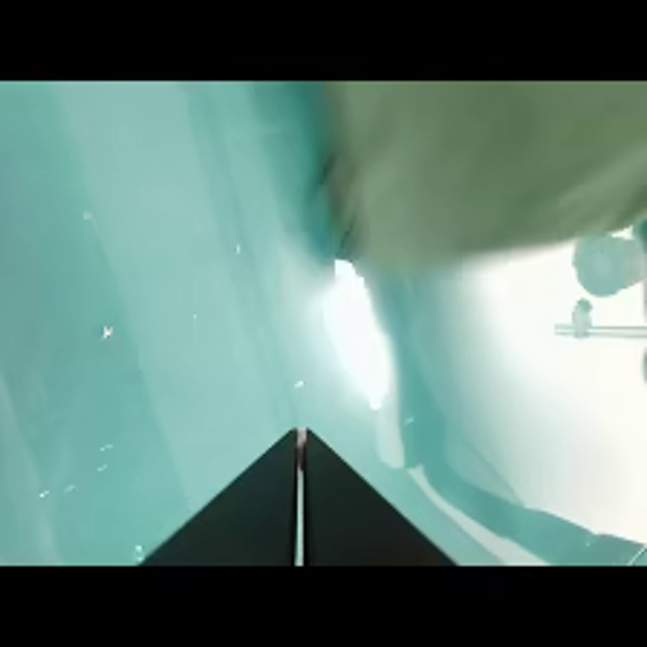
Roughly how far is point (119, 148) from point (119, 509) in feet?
0.663

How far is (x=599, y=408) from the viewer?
2.139 ft

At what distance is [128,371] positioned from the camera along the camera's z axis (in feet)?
1.275

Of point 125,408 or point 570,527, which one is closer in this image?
point 125,408

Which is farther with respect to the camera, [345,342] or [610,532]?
[610,532]

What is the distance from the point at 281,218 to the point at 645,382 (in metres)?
0.459

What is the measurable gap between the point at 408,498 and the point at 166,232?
26.5 centimetres

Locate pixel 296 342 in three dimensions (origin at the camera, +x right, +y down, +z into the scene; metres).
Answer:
(-0.004, 0.005, 0.451)

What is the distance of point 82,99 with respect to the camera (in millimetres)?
376

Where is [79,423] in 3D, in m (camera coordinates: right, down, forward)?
(-0.120, 0.048, 0.373)

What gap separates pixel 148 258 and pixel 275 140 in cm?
11.5

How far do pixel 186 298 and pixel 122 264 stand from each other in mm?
43

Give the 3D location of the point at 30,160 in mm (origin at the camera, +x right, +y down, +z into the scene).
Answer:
(-140, -90, 359)

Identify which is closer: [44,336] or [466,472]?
[44,336]

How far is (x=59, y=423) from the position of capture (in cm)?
36.7

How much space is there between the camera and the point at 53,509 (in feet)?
1.201

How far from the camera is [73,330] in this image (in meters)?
0.370

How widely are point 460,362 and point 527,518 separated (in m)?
0.162

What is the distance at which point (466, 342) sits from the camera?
21.33 inches

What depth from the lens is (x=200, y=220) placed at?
411 mm

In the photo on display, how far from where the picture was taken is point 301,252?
1.475 ft
